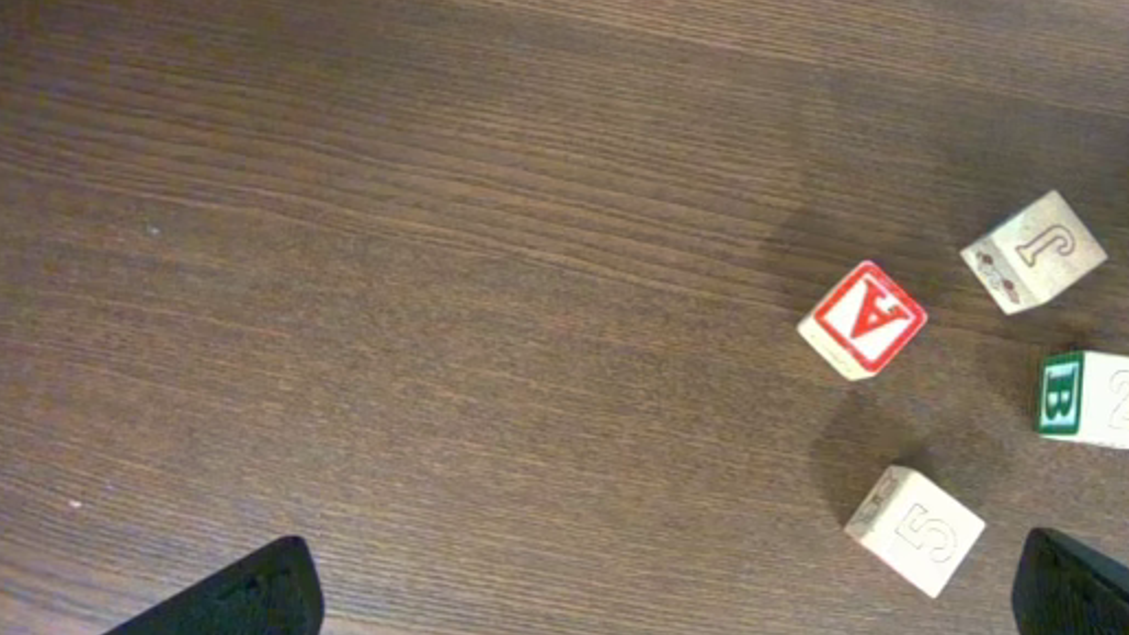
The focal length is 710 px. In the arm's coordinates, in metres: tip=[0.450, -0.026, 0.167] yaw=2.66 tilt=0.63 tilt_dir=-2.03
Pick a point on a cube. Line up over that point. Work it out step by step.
Cube: at (867, 320)
Spot straight below the gripper: (675, 493)
Gap right in the image ≈ 0.066 m
Gap up in the image ≈ 0.060 m
Image right, in the arm's axes = (cos(yaw), sin(yaw)) = (cos(2.66), sin(2.66)) = (-0.886, 0.463)
Image up, in the arm's axes = (-sin(yaw), cos(yaw)) = (-0.463, -0.886)
Move = gap right × image right + gap up × image up = 0.066 × (-0.886, 0.463) + 0.060 × (-0.463, -0.886) = (-0.086, -0.023) m
Goal = tip + move = (0.450, -0.026) + (-0.086, -0.023) = (0.364, -0.049) m
Length of the move = √((-0.086)² + (-0.023)²) = 0.089 m
Lined up before moving (within 0.02 m)? 0.089 ≥ 0.02, so no
